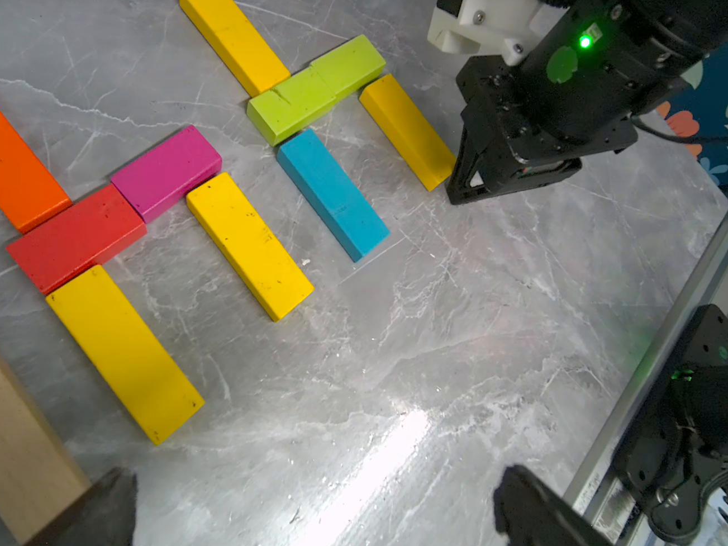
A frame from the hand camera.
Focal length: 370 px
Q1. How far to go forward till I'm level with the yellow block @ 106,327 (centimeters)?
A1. 9.9 centimeters.

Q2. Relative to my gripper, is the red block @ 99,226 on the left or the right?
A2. Left.

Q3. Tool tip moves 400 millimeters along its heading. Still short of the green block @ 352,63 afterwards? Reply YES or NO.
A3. NO.

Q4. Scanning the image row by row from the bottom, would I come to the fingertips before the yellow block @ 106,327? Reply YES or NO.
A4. YES.

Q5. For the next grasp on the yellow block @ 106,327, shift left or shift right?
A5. Left.

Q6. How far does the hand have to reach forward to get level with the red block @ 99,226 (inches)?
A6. 5.2 inches.

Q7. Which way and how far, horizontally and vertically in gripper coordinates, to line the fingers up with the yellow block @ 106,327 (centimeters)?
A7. Left: 11.3 centimeters / down: 2.4 centimeters.

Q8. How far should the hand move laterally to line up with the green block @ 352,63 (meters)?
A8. Right: 0.021 meters.

